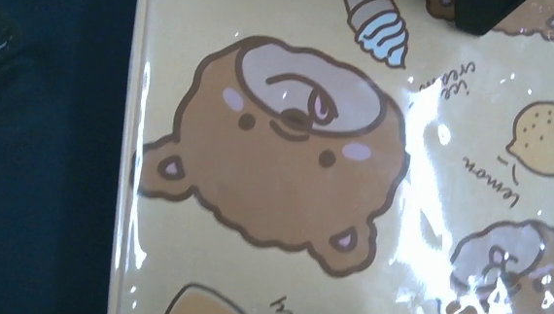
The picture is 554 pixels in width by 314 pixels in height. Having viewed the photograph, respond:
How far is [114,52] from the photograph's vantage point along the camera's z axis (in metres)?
0.22

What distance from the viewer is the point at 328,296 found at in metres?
0.13

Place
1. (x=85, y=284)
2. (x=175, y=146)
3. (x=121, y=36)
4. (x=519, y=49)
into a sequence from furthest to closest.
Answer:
(x=121, y=36) > (x=85, y=284) > (x=519, y=49) > (x=175, y=146)

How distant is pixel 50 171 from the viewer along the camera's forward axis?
0.673 ft

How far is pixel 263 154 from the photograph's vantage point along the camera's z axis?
0.14 m

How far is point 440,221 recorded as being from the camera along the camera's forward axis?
5.50 inches

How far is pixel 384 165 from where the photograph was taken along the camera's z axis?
0.14m

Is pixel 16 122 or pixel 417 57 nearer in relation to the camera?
pixel 417 57

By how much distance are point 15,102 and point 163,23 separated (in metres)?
0.12

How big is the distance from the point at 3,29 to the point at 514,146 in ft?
0.80

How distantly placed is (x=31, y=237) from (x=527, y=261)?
0.21 meters

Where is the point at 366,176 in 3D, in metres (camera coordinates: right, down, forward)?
(0.030, 0.006, 0.139)

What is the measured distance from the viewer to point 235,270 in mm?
129

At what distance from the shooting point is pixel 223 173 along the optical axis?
0.439 ft

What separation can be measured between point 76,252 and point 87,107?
0.228 ft

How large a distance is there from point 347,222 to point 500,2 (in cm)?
8.9

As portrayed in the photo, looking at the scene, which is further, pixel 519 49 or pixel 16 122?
pixel 16 122

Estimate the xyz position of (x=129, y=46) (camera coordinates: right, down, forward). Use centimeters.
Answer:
(-7.6, -5.7, 22.3)

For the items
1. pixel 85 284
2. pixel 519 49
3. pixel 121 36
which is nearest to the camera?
pixel 519 49

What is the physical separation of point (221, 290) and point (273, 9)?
9.4cm

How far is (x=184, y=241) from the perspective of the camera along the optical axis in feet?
0.42

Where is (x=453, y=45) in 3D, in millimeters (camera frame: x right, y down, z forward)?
(65, -41, 152)
